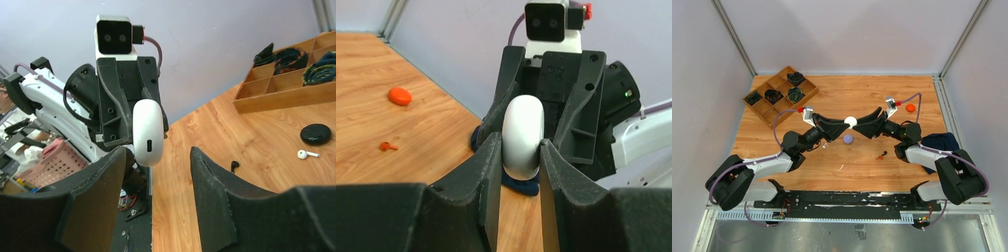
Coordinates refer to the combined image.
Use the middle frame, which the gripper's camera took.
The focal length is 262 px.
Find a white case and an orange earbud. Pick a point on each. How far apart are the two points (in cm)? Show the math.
White case: at (522, 137), depth ~ 13.2 cm
Orange earbud: at (387, 146), depth ~ 44.3 cm
Gap across the image ~ 23.6 cm
Depth gap = 44.3 - 13.2 = 31.1 cm
Total distance = sqrt(gap across the image**2 + depth gap**2) = sqrt(23.6**2 + 31.1**2) = 39.0 cm
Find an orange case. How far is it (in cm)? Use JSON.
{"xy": [399, 96], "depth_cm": 56.4}
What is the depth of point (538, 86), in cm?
25.3
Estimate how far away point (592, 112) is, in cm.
22.9
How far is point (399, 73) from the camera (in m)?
0.68
